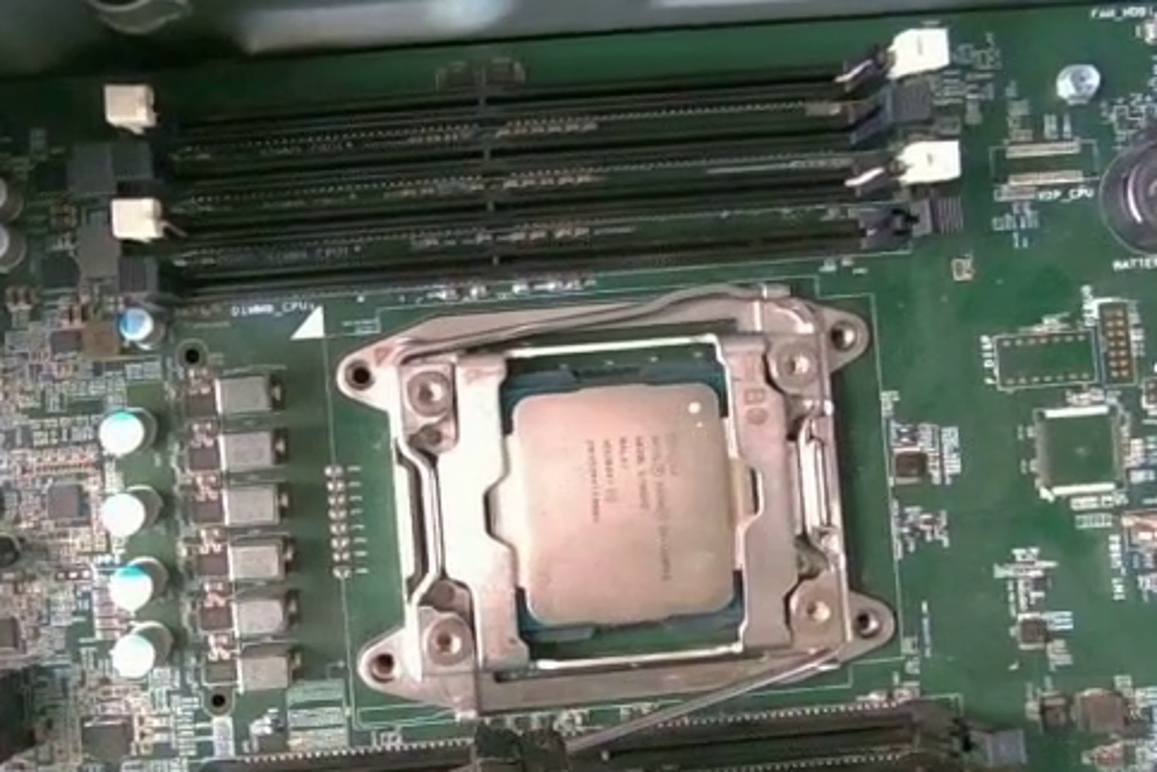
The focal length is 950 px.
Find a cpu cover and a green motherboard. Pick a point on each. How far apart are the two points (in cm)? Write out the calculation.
Cpu cover: at (784, 502), depth ≈ 17.6 cm
Green motherboard: at (1036, 600), depth ≈ 18.4 cm
Offset across the image ≈ 5.6 cm
Depth offset = 18.4 − 17.6 = 0.8 cm
Distance = √(offset across the image² + depth offset²) = √(5.6² + 0.8²) = 5.7 cm
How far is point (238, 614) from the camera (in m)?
0.17
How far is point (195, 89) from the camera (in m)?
0.18
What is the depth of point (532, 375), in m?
0.18
